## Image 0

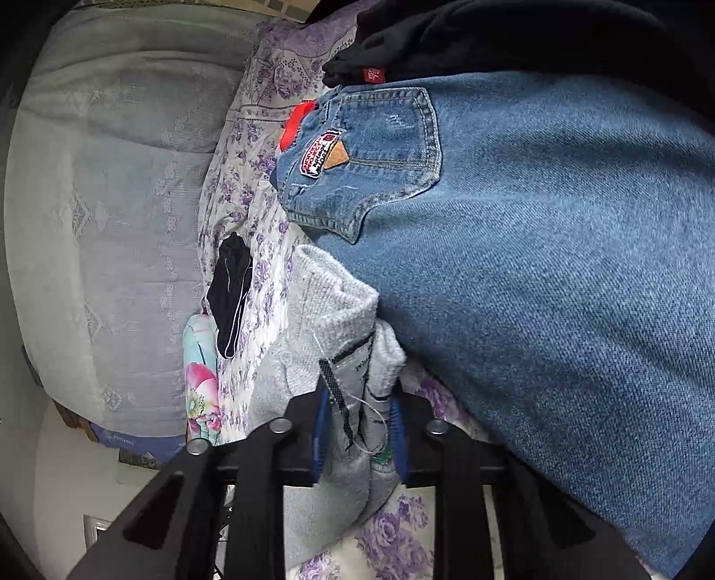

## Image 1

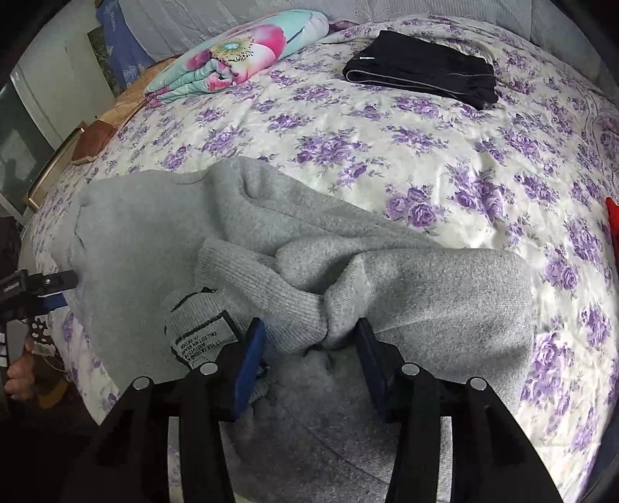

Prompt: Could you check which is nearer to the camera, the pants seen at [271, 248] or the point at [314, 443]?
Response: the point at [314, 443]

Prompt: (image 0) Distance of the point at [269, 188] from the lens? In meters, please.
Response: about 0.535 m

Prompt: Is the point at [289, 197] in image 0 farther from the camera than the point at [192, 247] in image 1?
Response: yes

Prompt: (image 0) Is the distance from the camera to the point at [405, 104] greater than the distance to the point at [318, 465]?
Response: yes

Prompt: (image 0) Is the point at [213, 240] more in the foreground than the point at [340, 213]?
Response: no

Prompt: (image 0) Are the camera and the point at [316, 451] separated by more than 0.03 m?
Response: yes

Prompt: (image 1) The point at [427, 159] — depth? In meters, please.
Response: about 0.195 m

